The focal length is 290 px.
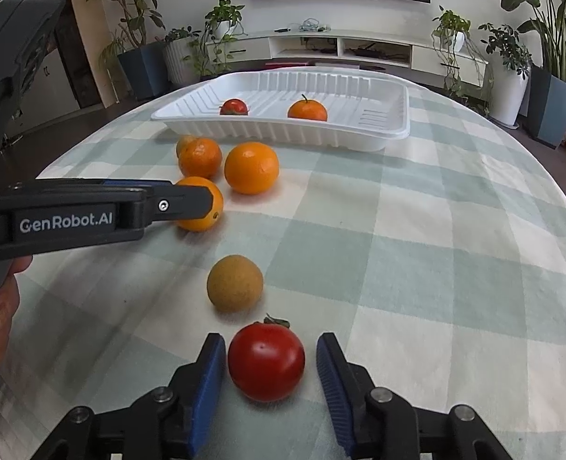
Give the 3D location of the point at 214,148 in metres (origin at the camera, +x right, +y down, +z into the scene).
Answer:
(-0.052, -0.064, 0.213)

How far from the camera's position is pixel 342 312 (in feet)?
0.447

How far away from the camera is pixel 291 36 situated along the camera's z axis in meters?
1.732

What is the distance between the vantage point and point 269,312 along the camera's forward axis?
0.456 feet

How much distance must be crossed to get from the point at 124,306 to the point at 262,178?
12.3 cm

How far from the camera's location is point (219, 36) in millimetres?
1841

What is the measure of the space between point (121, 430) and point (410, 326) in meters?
0.129

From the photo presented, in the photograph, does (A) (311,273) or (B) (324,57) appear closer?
(A) (311,273)

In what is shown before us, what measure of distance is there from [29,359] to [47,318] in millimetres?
33

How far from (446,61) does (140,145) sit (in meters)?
1.825

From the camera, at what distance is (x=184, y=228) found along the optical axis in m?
0.190

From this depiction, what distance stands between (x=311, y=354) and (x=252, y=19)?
2486mm

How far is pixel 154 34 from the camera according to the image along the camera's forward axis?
1.978 metres

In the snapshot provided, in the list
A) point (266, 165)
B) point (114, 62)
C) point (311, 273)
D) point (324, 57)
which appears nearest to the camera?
point (311, 273)

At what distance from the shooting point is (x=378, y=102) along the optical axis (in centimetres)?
34.3

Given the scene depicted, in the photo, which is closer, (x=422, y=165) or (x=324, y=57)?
(x=422, y=165)

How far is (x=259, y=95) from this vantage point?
1.346 ft

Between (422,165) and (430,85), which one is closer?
(422,165)

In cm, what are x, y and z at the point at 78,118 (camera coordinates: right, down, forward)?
(-226.0, -135.8, 249.5)

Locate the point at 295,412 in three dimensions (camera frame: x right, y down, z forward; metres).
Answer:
(0.006, 0.075, 0.103)

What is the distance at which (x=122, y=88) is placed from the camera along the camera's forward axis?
2.418m

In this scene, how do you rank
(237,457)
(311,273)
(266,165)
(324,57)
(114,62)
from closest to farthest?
(237,457) < (311,273) < (266,165) < (324,57) < (114,62)

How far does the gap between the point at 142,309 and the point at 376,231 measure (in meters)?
0.147
